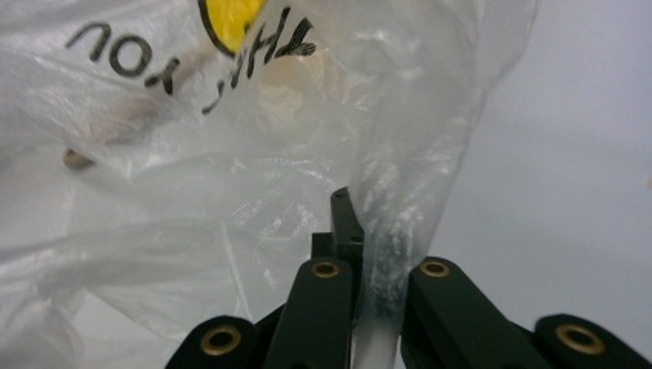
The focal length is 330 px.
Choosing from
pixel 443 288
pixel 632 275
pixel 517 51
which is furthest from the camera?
pixel 517 51

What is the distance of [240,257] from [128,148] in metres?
0.106

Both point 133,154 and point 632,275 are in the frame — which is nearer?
point 632,275

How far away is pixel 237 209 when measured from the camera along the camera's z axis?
0.180 m

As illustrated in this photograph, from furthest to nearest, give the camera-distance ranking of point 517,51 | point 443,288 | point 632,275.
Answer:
1. point 517,51
2. point 632,275
3. point 443,288

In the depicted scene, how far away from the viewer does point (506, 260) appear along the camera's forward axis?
0.513 ft

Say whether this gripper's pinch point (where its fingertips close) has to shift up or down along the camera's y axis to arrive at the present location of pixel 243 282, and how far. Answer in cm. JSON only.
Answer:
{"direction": "down", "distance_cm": 4.0}

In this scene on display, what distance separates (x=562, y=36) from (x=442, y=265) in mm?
224

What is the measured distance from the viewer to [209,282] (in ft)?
0.558

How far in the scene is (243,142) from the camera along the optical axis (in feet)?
0.632

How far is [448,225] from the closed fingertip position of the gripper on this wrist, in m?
0.079

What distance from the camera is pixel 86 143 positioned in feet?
0.684

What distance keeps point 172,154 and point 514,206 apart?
194 mm

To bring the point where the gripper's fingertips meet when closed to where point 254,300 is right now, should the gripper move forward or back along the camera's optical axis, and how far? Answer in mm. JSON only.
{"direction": "forward", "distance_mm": 48}

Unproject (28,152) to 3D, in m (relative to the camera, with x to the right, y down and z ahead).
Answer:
(-0.192, -0.021, 0.215)

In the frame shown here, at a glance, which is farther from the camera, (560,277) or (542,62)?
(542,62)

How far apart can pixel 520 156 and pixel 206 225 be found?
0.175m

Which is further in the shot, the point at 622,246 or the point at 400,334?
the point at 622,246

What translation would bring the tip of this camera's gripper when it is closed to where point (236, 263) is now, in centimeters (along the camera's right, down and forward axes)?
(-5.4, 3.2, 5.8)

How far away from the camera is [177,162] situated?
20.1cm

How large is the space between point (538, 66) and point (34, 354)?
1.071ft

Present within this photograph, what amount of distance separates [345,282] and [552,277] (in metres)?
0.133

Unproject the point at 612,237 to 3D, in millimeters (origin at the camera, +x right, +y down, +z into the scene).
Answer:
(135, 24, 155)

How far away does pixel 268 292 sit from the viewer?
16.0 cm

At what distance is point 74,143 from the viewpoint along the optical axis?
0.210 meters

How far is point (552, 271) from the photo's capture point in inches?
5.96

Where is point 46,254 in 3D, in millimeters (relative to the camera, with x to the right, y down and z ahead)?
(-158, 39, 188)
